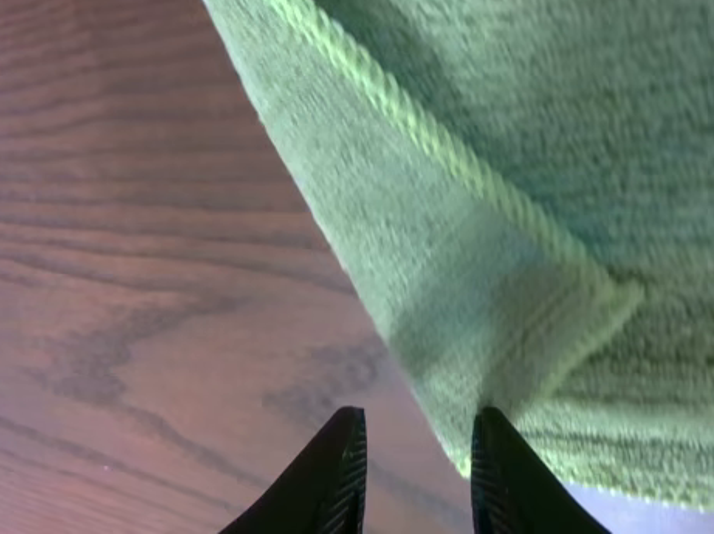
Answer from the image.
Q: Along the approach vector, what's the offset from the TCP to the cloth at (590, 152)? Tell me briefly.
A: It's 1.0 centimeters.
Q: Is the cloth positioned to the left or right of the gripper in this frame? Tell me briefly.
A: Right!
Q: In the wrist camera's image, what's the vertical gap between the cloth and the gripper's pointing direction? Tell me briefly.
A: Target offset 5.1 centimeters up.
